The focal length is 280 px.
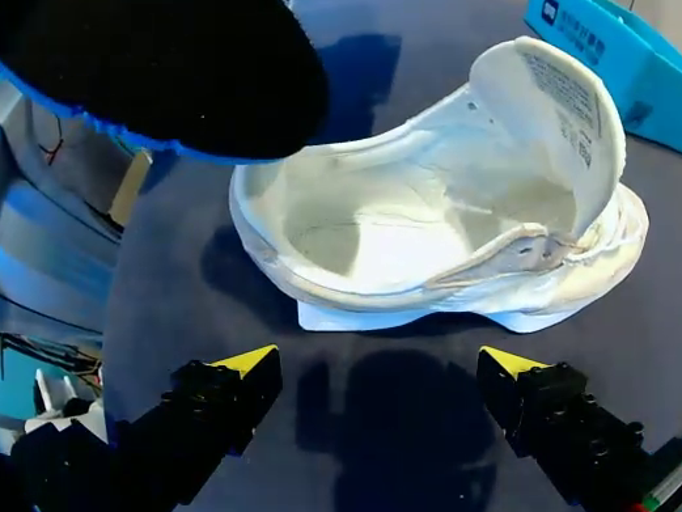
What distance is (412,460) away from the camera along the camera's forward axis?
0.480 ft

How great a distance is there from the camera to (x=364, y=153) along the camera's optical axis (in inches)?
5.38

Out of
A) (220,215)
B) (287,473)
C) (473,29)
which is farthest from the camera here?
(473,29)

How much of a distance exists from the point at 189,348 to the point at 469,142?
10.31 inches

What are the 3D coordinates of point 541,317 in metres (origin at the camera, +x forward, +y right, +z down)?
(0.143, 0.130, 0.042)

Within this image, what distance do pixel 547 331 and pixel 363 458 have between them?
0.530 feet

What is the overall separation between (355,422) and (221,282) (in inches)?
6.15

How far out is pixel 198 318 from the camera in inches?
8.59

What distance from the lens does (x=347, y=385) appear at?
0.17m

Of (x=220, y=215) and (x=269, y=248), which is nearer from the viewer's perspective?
(x=269, y=248)

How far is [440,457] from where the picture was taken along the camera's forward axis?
0.467 ft

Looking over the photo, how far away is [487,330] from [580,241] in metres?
0.10

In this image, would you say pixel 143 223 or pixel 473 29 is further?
pixel 473 29

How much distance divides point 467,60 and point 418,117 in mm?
279

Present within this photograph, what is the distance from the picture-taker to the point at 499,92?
0.273ft

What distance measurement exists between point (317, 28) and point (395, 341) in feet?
1.74

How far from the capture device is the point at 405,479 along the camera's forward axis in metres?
0.14

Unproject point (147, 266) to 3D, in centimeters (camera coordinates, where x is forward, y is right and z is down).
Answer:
(25.5, -22.1, 1.3)

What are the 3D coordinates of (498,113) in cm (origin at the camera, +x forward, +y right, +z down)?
(9.5, 6.7, -6.4)

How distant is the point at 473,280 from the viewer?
93 mm

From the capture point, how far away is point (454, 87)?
256mm

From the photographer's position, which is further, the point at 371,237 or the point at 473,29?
the point at 473,29

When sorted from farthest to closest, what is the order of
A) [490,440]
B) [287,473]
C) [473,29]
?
[473,29], [287,473], [490,440]
